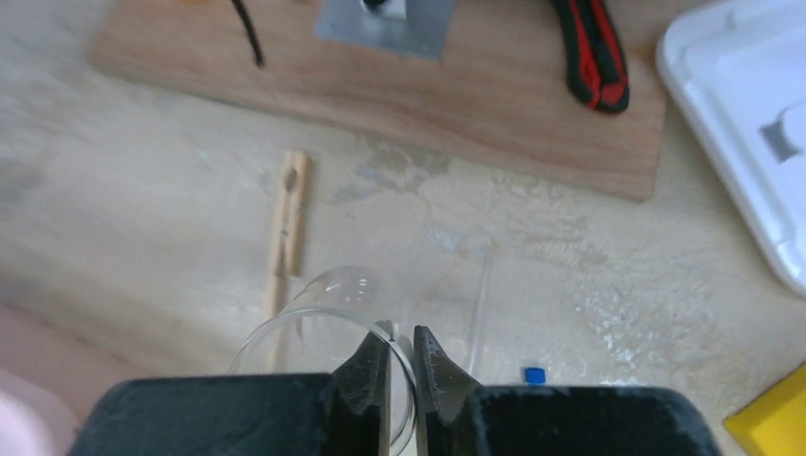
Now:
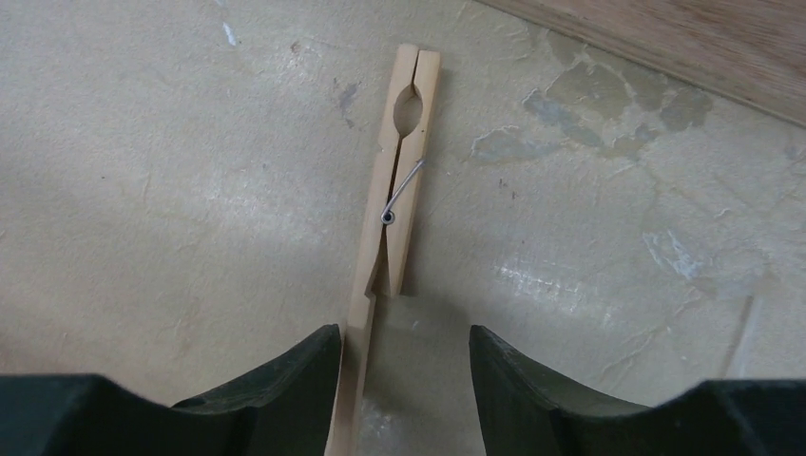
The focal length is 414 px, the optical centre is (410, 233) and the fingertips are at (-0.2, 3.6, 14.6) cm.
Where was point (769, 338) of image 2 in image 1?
[500, 277]
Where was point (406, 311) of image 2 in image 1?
[299, 287]
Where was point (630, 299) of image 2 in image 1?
[422, 265]
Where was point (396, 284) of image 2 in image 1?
[288, 267]
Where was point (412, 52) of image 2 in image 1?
[289, 153]
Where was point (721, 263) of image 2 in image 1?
[468, 240]
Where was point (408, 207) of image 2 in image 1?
[294, 229]
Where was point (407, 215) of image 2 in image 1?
[294, 233]
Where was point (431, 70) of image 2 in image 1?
[301, 160]
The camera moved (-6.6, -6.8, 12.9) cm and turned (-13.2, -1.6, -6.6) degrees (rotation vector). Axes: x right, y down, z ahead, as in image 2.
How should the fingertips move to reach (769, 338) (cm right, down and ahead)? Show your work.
Match in image 1: (500, 277)
Lens distortion: small
Without the rotation = (500, 277) rotated by (13.2, 1.6, 6.6) degrees = (512, 192)
Shift in x = 512 - 769 = -257 px
Pixels from centre = 512 - 410 = 102 px
Depth = (focal length × move right - pixels from centre × move ahead) / shift = (414 × (-6.6) - 102 × 12.9) / (-257) = (-2732.4 - 1315.8) / (-257) = -4048.2 / (-257) = 15.8 cm
Right of the camera ≈ 13.9 cm
Down from the camera ≈ 4.1 cm
From the fingertips = (right, down, depth) - fingertips = (13.9, 4.1, 15.8) - (-0.2, 3.6, 14.6) = (14.1, 0.5, 1.2) cm
Would closing now pinch that exact spot? no
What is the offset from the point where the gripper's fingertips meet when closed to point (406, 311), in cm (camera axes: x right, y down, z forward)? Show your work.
Match in image 1: (299, 287)
Lens distortion: small
Without the rotation = (299, 287) rotated by (13.2, 1.6, 6.6) degrees = (311, 179)
Shift in y = 179 - 311 = -132 px
Pixels from centre = 179 - 233 = -54 px
Depth = (focal length × move down - pixels from centre × move ahead) / shift = (414 × (-6.8) - (-54) × 12.9) / (-132) = (-2815.2 - (-696.6)) / (-132) = -2118.6 / (-132) = 16.1 cm
Right of the camera = (x - centre x) × depth / focal length = (406 - 410) × 16.1 / 414 = -0.2 cm
Down from the camera = (y - centre y) × depth / focal length = (311 - 233) × 16.1 / 414 = 3.0 cm
From the fingertips = (right, down, depth) - fingertips = (-0.2, 3.0, 16.1) - (-0.2, 3.6, 14.6) = (0.0, -0.6, 1.5) cm
Would closing now pinch that exact spot? maybe
